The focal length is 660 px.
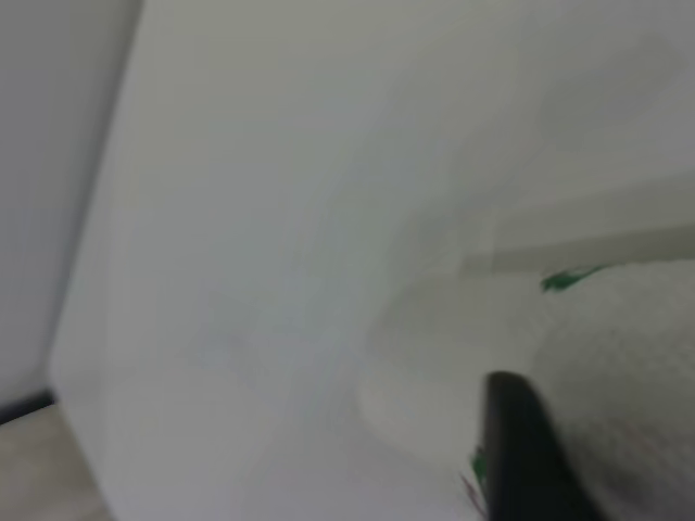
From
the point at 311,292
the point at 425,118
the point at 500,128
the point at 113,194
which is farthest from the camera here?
the point at 113,194

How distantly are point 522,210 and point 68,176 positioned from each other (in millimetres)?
338

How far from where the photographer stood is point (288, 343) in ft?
1.11

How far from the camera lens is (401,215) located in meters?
0.26

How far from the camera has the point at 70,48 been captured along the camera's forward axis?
37.1 cm

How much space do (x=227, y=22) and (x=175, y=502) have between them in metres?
0.35

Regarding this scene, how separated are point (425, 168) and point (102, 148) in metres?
0.27

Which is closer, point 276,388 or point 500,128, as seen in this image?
point 500,128

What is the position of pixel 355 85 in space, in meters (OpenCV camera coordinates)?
(0.000, -0.072, 0.261)

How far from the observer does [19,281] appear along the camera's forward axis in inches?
20.37

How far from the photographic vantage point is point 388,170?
0.26 meters

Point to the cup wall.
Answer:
(630, 358)

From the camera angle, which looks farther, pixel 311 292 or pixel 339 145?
pixel 311 292

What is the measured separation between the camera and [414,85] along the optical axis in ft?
0.79

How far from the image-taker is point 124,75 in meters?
0.39

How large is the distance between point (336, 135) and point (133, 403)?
315 mm

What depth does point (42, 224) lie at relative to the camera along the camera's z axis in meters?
0.48

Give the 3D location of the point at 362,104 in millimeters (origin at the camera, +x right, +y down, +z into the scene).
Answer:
(3, -64, 261)
